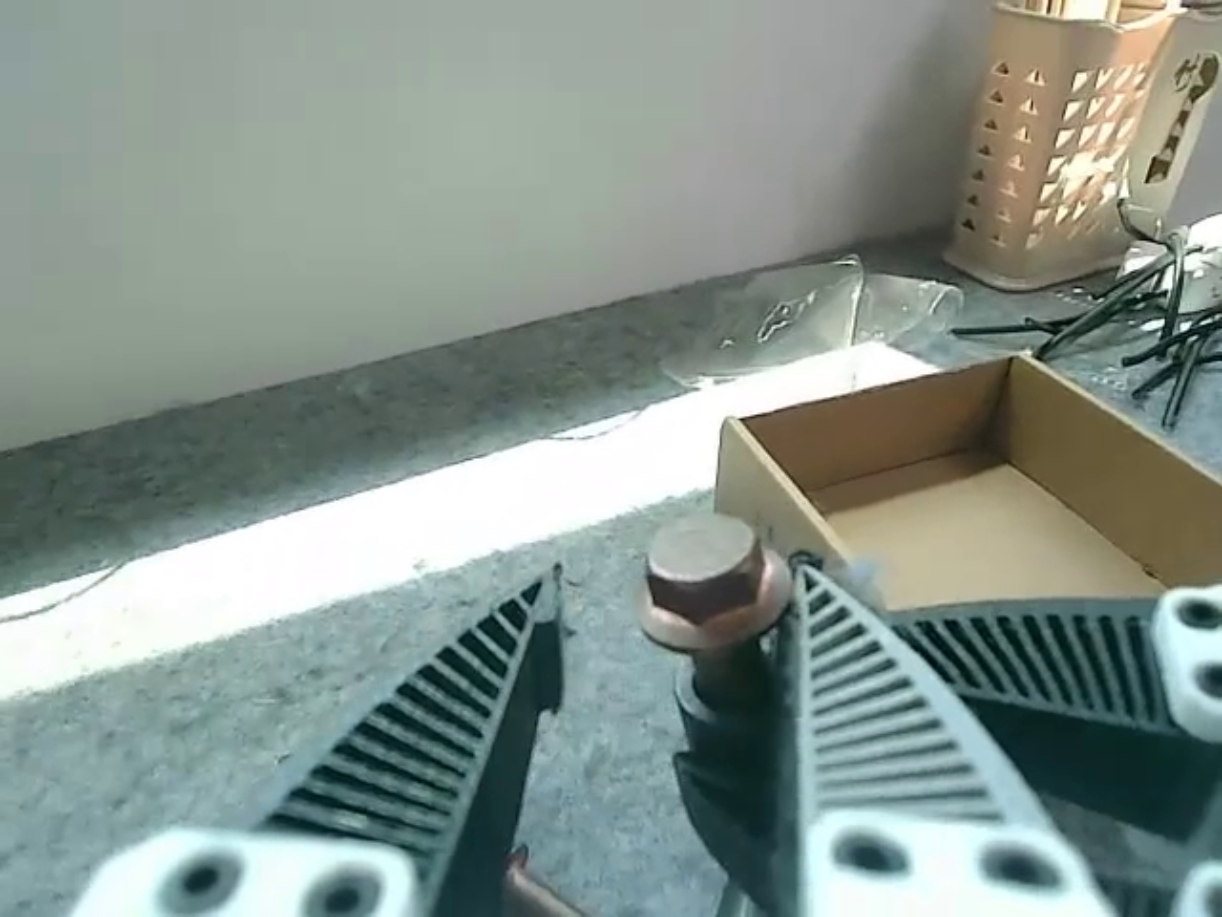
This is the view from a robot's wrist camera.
Operator: Planning a pinch grasp on the hex-head bolt: how wide is it?
Robot: 1.9 centimeters
Operator: The hex-head bolt and the cardboard box: which of them is farther from the lens?
Robot: the cardboard box
